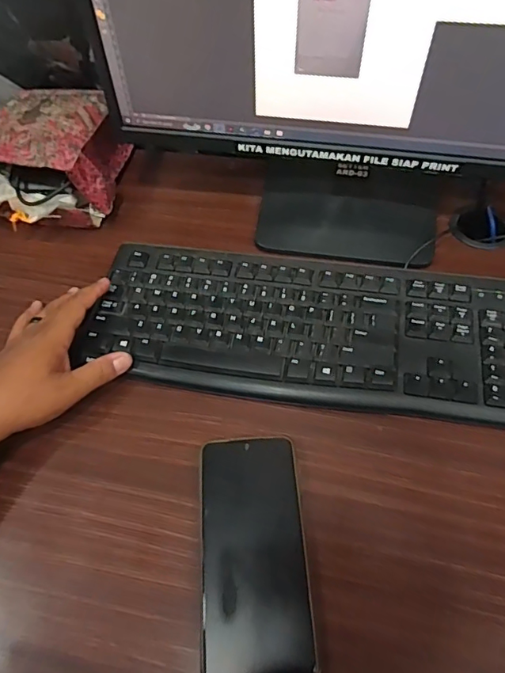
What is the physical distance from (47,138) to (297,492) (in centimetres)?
43.4

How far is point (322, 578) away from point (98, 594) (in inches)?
6.49

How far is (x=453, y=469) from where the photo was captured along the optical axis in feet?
1.295

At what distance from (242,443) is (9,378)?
194mm

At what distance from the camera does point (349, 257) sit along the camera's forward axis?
0.509 m

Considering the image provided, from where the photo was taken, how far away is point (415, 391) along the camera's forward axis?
41.4 centimetres

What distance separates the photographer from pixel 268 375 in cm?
43.1

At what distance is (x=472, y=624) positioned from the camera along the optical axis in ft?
1.113

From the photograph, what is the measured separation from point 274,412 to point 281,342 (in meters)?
0.064

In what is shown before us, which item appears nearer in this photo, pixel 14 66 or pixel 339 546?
pixel 339 546

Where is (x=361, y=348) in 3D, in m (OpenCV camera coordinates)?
(0.095, 0.011, 0.433)

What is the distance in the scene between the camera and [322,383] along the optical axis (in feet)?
1.387

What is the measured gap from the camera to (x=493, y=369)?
16.42 inches

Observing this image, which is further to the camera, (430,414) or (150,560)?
(430,414)

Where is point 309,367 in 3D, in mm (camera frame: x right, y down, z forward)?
(50, 27, 427)

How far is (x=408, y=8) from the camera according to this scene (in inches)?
14.71

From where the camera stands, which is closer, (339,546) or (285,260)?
(339,546)

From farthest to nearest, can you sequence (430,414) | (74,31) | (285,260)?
(74,31), (285,260), (430,414)

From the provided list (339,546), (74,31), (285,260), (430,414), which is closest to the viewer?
(339,546)

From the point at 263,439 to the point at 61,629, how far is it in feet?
0.656

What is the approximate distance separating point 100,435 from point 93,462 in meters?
0.024

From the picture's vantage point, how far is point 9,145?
1.663 ft

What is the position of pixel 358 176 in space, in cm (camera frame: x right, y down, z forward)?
(11.8, -17.9, 54.8)
